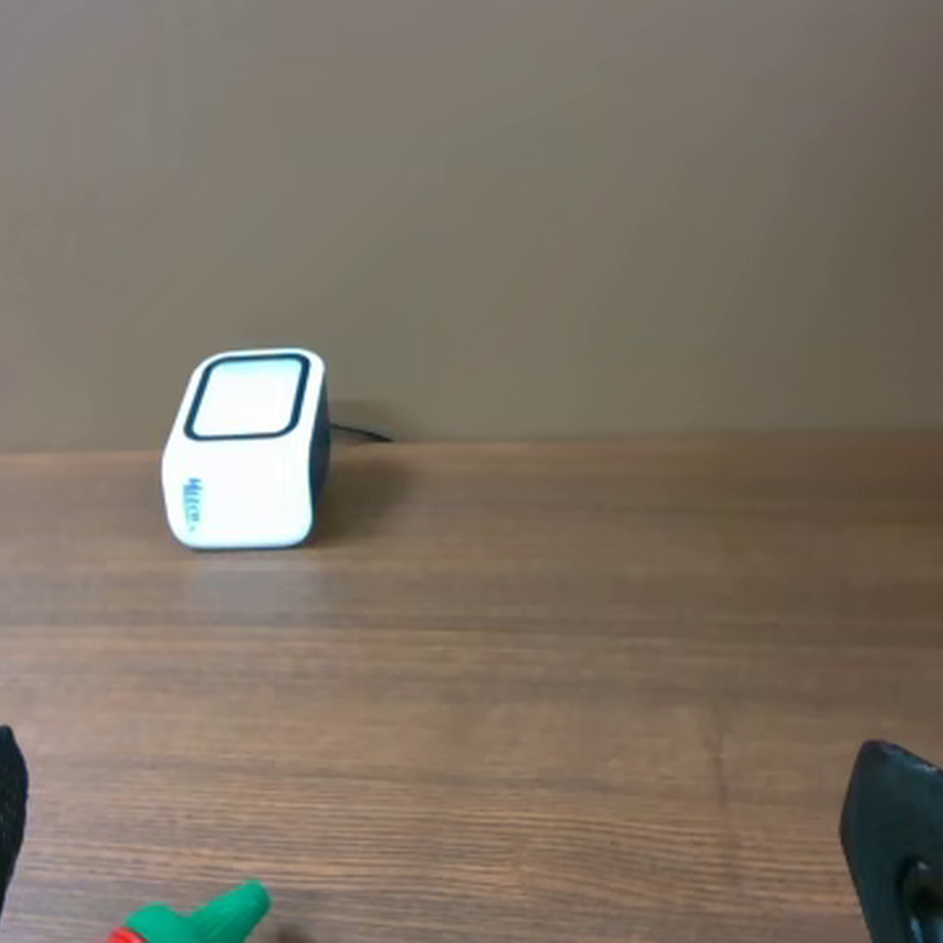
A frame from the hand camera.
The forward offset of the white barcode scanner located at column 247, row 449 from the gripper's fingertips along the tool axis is 386 millimeters.
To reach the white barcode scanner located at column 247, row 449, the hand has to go left.
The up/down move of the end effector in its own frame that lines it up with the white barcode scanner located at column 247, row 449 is 126 millimeters down.
